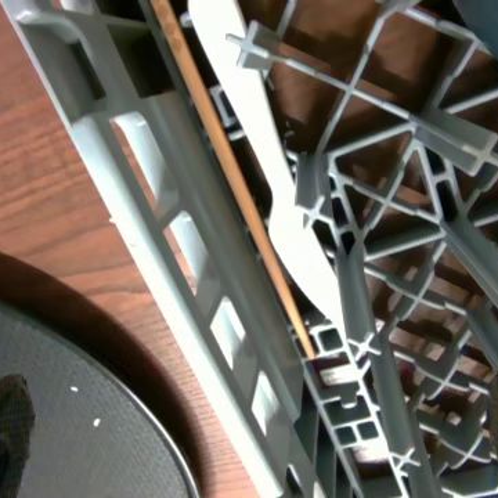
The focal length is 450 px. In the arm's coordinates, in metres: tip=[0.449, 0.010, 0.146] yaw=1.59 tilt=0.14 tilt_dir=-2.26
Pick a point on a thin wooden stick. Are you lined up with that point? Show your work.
Thin wooden stick: pixel (271, 260)
Where the gripper would land: (289, 233)
Gap right in the picture ≈ -0.008 m
Gap up in the picture ≈ -0.018 m
Picture right, in the arm's axes = (cos(yaw), sin(yaw)) = (cos(1.59), sin(1.59)) = (-0.019, 1.000)
Picture up, in the arm's axes = (-sin(yaw), cos(yaw)) = (-1.000, -0.019)
Move = gap right * picture right + gap up * picture up = -0.008 * (-0.019, 1.000) + (-0.018) * (-1.000, -0.019) = (0.018, -0.008) m
Target = tip + move = (0.449, 0.010) + (0.018, -0.008) = (0.467, 0.002) m
Length of the move = sqrt(0.018^2 + (-0.008)^2) = 0.01970 m
Lined up (within 0.02 m)? 0.01970 < 0.02, so yes
